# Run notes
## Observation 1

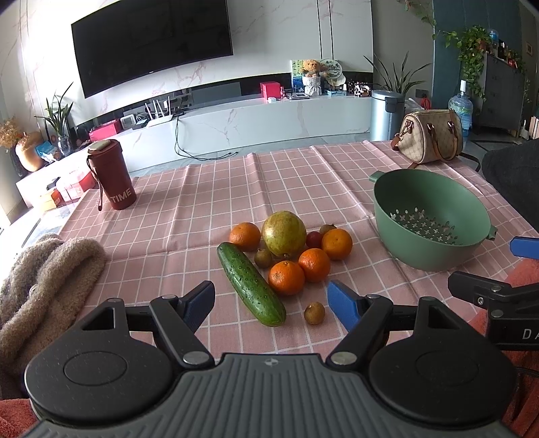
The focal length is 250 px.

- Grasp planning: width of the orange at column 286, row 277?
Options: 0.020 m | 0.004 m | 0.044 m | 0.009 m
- 0.044 m
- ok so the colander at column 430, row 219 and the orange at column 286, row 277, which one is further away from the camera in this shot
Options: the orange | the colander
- the colander
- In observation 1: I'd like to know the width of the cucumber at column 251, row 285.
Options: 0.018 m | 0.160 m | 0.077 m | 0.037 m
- 0.037 m
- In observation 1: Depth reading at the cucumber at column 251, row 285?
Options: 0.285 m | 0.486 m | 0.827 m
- 0.285 m
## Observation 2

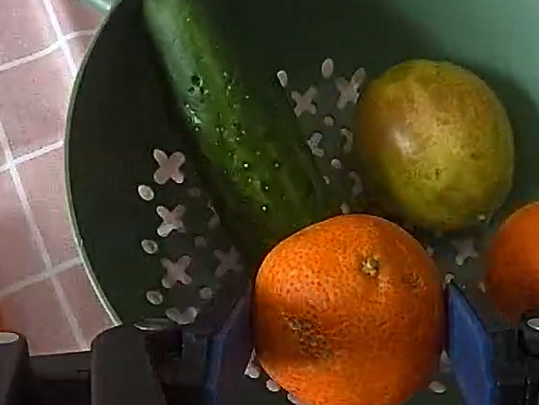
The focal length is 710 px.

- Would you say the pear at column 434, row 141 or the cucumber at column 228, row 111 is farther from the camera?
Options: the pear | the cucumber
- the pear
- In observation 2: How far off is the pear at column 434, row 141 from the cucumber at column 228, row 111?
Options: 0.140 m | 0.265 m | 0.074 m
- 0.074 m
